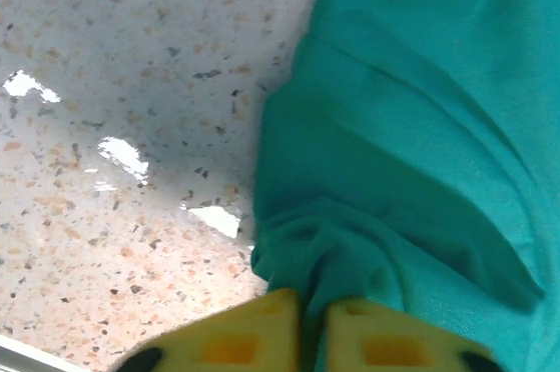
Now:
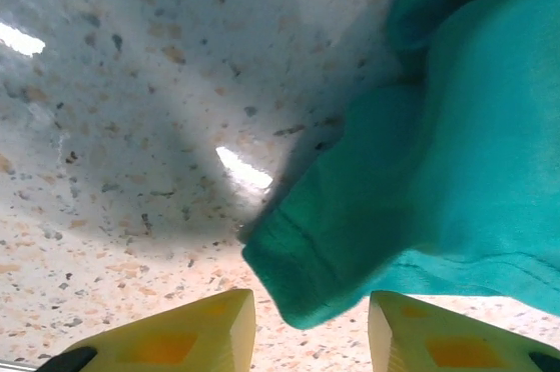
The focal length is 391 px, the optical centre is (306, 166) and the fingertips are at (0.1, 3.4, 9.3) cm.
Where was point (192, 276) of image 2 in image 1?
[117, 221]
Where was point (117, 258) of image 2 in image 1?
[46, 190]
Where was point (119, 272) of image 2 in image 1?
[46, 206]
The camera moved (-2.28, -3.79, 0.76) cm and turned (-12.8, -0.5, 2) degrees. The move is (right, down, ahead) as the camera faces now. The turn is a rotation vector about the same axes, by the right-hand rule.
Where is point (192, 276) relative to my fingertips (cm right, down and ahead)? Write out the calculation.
Same point in image 1: (117, 221)
Lens distortion: small
Without the rotation = (117, 221) rotated by (12.8, 0.5, -2) degrees = (123, 140)
Disparity in y = 140 − 276 = -136 px
Pixels from centre = 140 − 166 = -26 px
Depth = (focal length × move down − pixels from centre × move ahead) ÷ disparity = (391 × (-3.79) − (-26) × 0.76) ÷ (-136) = (-1481.89 − (-19.76)) ÷ (-136) = -1462.13 ÷ (-136) = 10.8 cm
Right of the camera = (x − centre x) × depth ÷ focal length = (192 − 306) × 10.8 ÷ 391 = -3.1 cm
Down from the camera = (y − centre y) × depth ÷ focal length = (276 − 166) × 10.8 ÷ 391 = 3.0 cm
From the fingertips = (right, down, depth) − fingertips = (-3.1, 3.0, 10.8) − (0.1, 3.4, 9.3) = (-3.2, -0.4, 1.5) cm
If I closed now, would that point be between the fingertips? maybe
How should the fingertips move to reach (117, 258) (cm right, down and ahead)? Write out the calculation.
Same point in image 1: (46, 190)
Lens distortion: small
Without the rotation = (46, 190) rotated by (12.8, 0.5, -2) degrees = (48, 111)
Disparity in y = 111 − 258 = -147 px
Pixels from centre = 111 − 166 = -55 px
Depth = (focal length × move down − pixels from centre × move ahead) ÷ disparity = (391 × (-3.79) − (-55) × 0.76) ÷ (-147) = (-1481.89 − (-41.8)) ÷ (-147) = -1440.09 ÷ (-147) = 9.8 cm
Right of the camera = (x − centre x) × depth ÷ focal length = (117 − 306) × 9.8 ÷ 391 = -4.7 cm
Down from the camera = (y − centre y) × depth ÷ focal length = (258 − 166) × 9.8 ÷ 391 = 2.3 cm
From the fingertips = (right, down, depth) − fingertips = (-4.7, 2.3, 9.8) − (0.1, 3.4, 9.3) = (-4.8, -1.1, 0.5) cm
If I closed now, would that point be between the fingertips? maybe
